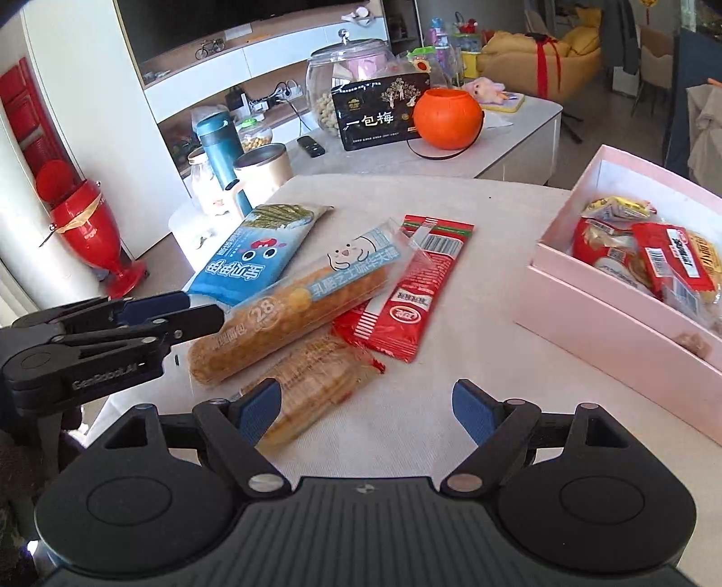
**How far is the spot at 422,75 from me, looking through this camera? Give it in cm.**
Approximately 65.0 centimeters.

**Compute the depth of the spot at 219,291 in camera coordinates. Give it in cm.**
27.0 centimeters, roughly.

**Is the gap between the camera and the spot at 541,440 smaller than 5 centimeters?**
No.

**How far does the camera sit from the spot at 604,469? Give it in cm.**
5.0 centimeters from the camera.

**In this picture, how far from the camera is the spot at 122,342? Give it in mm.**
About 130 millimeters from the camera.

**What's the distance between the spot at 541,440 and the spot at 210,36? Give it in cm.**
Straight line: 206.0 centimeters.

